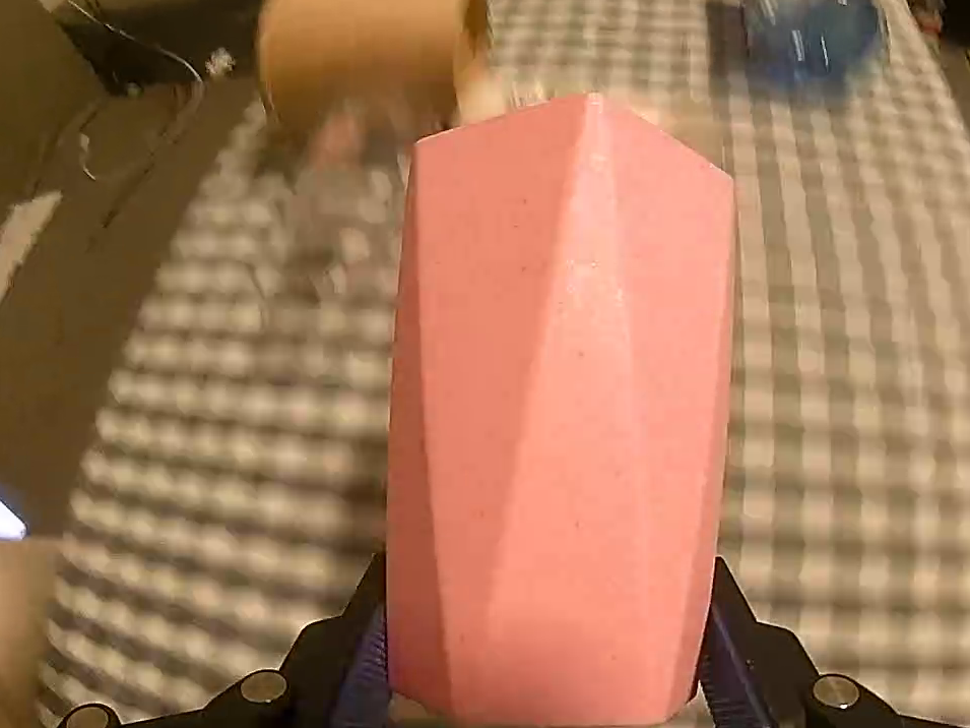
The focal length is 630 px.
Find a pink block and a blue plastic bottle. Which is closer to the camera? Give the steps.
Pink block: at (570, 244), depth ≈ 8.9 cm
Blue plastic bottle: at (813, 23), depth ≈ 23.7 cm
Depths: 8.9 < 23.7
Closer: pink block
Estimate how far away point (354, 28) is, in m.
0.211
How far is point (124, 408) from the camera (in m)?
0.225
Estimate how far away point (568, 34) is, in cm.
30.2
